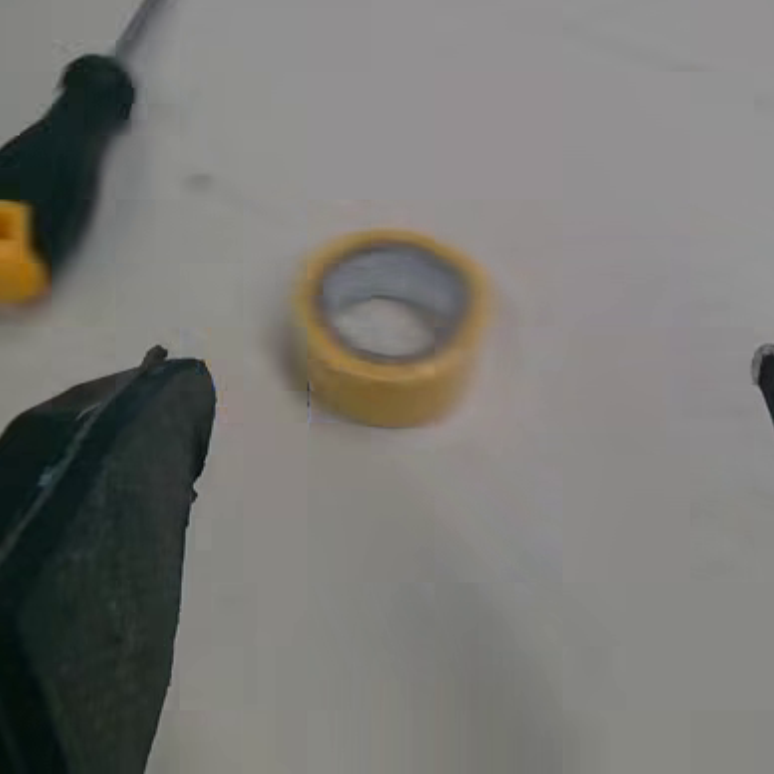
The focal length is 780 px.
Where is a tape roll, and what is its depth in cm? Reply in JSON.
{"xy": [401, 376], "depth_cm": 17.1}
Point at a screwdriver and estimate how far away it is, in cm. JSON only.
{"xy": [28, 210], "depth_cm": 18.5}
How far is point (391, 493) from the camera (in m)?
0.17
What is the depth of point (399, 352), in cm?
19.0
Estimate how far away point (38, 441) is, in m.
0.07
